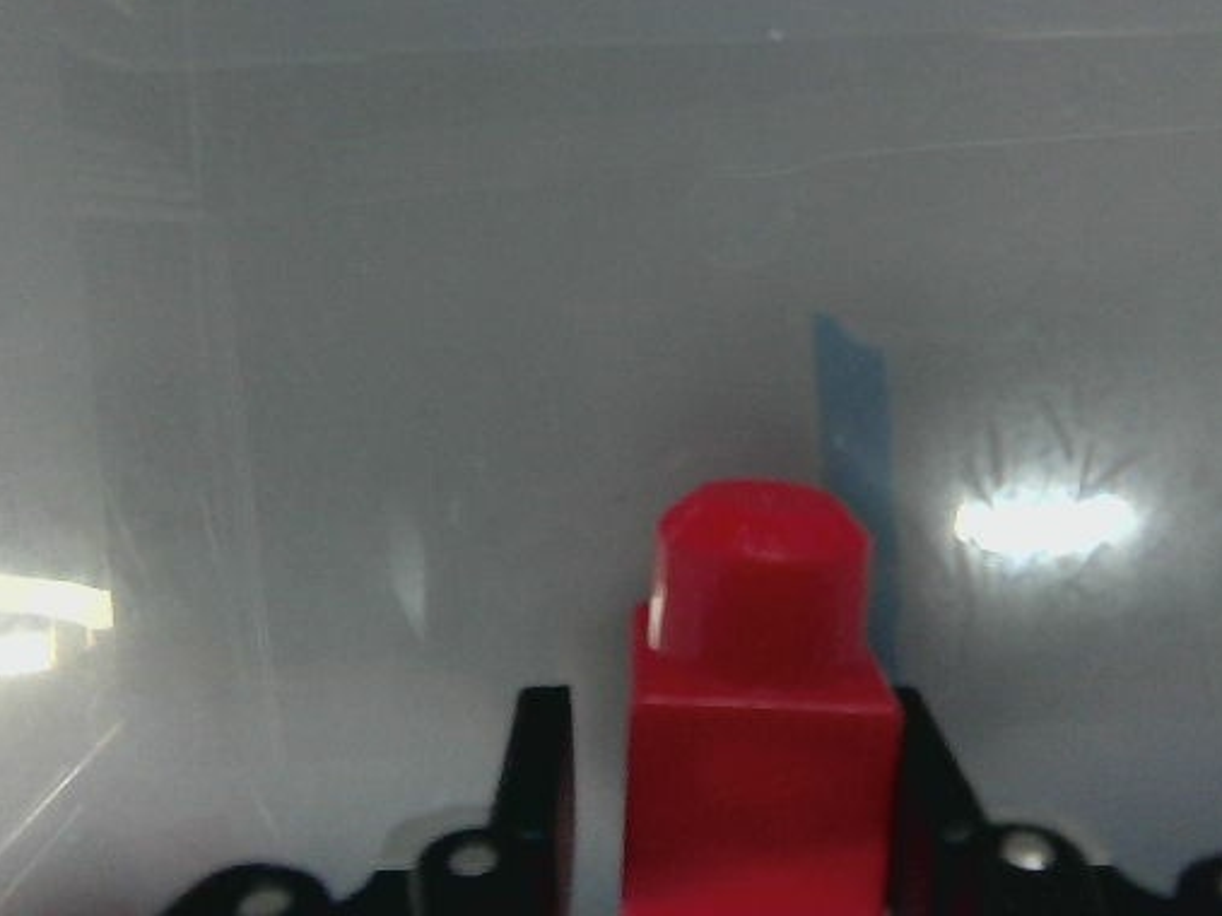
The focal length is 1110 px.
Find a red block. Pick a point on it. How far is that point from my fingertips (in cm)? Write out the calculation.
Where the fingertips would meet: at (728, 743), depth ≈ 16.0 cm
Red block: at (767, 721), depth ≈ 13.0 cm
Ahead = object depth - fingertip depth = 13.0 - 16.0 = -3.0 cm
Right of the fingertips ≈ 0.2 cm
Down from the fingertips ≈ -1.3 cm
Distance = √(ahead² + right² + down²) = √((-3.0)² + 0.2² + (-1.3)²) = 3.3 cm
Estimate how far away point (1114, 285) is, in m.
0.15
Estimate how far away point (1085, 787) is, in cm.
16.5
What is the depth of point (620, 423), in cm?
15.7
